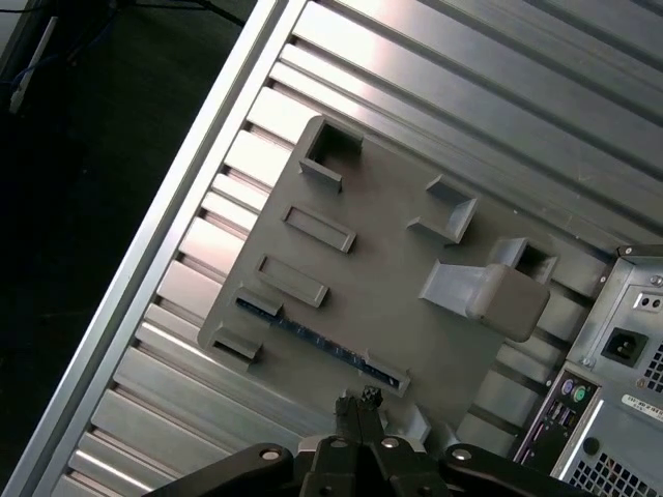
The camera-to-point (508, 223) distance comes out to 325 mm.
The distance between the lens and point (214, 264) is 333 mm.
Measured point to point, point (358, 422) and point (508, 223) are 239 mm apart.
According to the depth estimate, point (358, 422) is 145 mm from the camera.
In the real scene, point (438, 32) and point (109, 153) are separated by 1108 mm, point to point.
